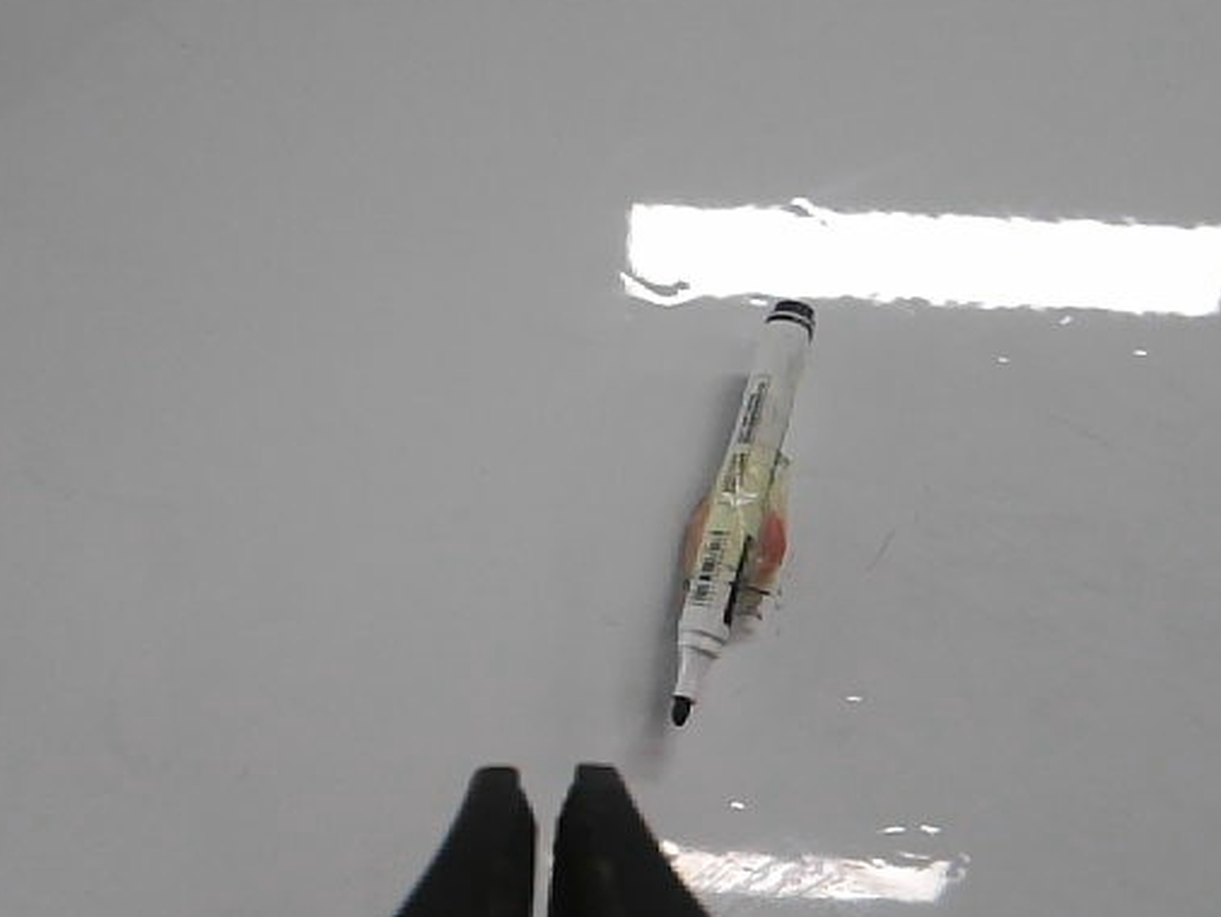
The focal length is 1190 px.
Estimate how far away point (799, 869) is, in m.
0.337
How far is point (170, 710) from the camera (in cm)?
34.0
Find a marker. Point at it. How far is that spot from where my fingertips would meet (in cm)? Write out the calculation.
Where the fingertips would meet: pixel (545, 852), depth ≈ 11.6 cm
Marker: pixel (739, 517), depth ≈ 34.8 cm
Ahead = object depth - fingertip depth = 34.8 - 11.6 = 23.2 cm
Right of the fingertips ≈ 5.6 cm
Down from the fingertips ≈ -3.2 cm
Total distance = √(ahead² + right² + down²) = √(23.2² + 5.6² + (-3.2)²) = 24.1 cm
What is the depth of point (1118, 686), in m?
0.362
